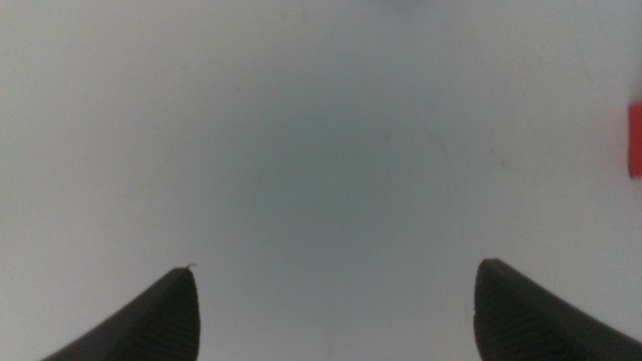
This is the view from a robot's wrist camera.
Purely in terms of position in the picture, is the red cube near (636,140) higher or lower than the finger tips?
higher
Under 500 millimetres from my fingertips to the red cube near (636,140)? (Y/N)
Y
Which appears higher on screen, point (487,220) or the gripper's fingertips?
point (487,220)
